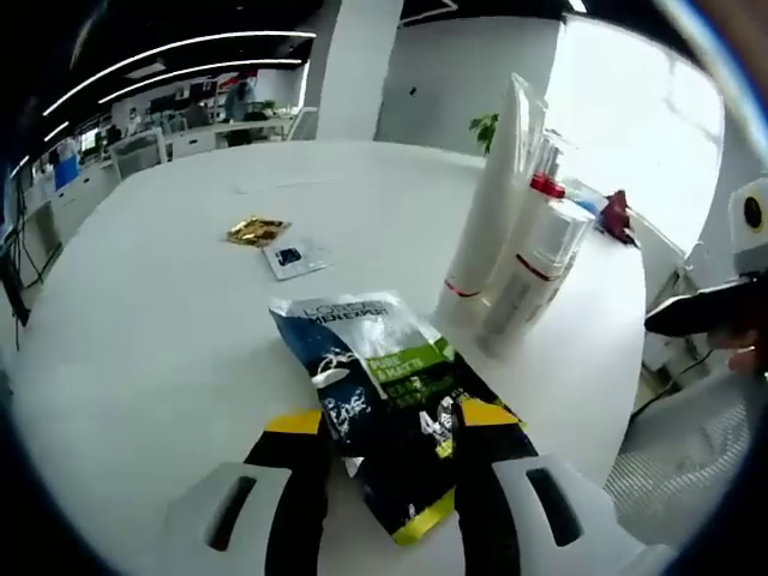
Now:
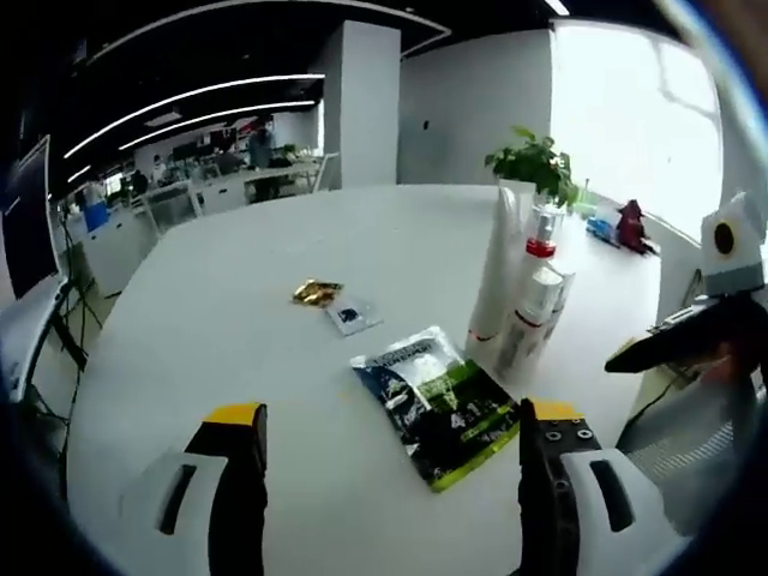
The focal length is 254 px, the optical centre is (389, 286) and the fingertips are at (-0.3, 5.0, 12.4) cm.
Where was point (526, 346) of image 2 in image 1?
[528, 306]
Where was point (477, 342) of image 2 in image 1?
[456, 300]
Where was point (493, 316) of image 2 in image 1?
[483, 264]
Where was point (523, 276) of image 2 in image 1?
[530, 211]
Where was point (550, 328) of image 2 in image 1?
[556, 288]
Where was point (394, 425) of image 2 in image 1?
[325, 415]
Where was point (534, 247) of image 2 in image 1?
[541, 182]
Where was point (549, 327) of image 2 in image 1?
[556, 286]
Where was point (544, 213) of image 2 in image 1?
[555, 143]
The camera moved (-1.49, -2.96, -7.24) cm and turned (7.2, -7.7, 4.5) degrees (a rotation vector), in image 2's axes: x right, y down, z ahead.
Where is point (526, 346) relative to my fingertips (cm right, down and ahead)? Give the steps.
Match in image 1: (528, 306)
Lens distortion: too large to triangulate
Estimated depth ~ 20.2 cm
Right of the camera ~ 12.4 cm
Down from the camera ~ 5.4 cm
Offset = (right, down, depth) - fingertips = (12.4, 5.4, 20.2) - (-0.3, 5.0, 12.4) = (12.7, 0.4, 7.8) cm
Between the fingers? no
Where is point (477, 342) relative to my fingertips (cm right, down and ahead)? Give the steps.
Match in image 1: (456, 300)
Lens distortion: too large to triangulate
Estimated depth ~ 25.0 cm
Right of the camera ~ 9.2 cm
Down from the camera ~ 5.8 cm
Offset = (right, down, depth) - fingertips = (9.2, 5.8, 25.0) - (-0.3, 5.0, 12.4) = (9.5, 0.8, 12.6) cm
Between the fingers? no
